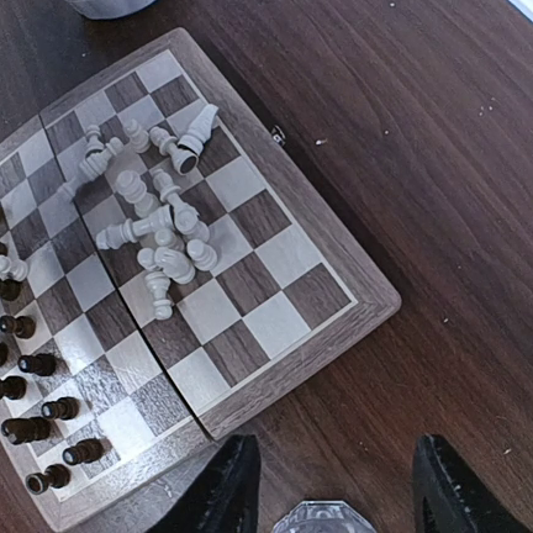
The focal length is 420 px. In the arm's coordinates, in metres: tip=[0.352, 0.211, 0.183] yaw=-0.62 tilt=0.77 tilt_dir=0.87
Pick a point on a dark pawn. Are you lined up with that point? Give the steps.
Dark pawn: at (56, 478)
Spot straight below the gripper: (315, 411)
Error right in the picture ≈ -0.166 m
Error up in the picture ≈ -0.055 m
Picture right, in the arm's axes = (cos(yaw), sin(yaw)) = (cos(-0.62), sin(-0.62)) = (0.814, -0.581)
Picture up, in the arm's axes = (-sin(yaw), cos(yaw)) = (0.581, 0.814)
Move = error right * picture right + error up * picture up = -0.166 * (0.814, -0.581) + (-0.055) * (0.581, 0.814) = (-0.167, 0.052) m
Target = tip + move = (0.352, 0.211) + (-0.167, 0.052) = (0.185, 0.263) m
Distance to move = sqrt((-0.167)^2 + 0.052^2) = 0.175 m
Lined up (within 0.02 m)? 0.175 >= 0.02, so no
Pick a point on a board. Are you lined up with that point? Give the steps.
Board: at (294, 293)
Spot straight below the gripper: (315, 411)
Error right in the picture ≈ -0.013 m
Error up in the picture ≈ 0.074 m
Picture right, in the arm's axes = (cos(yaw), sin(yaw)) = (cos(-0.62), sin(-0.62)) = (0.814, -0.581)
Picture up, in the arm's axes = (-sin(yaw), cos(yaw)) = (0.581, 0.814)
Move = error right * picture right + error up * picture up = -0.013 * (0.814, -0.581) + 0.074 * (0.581, 0.814) = (0.032, 0.068) m
Target = tip + move = (0.352, 0.211) + (0.032, 0.068) = (0.384, 0.279) m
Distance to move = sqrt(0.032^2 + 0.068^2) = 0.075 m
Lined up (within 0.02 m)? 0.075 >= 0.02, so no
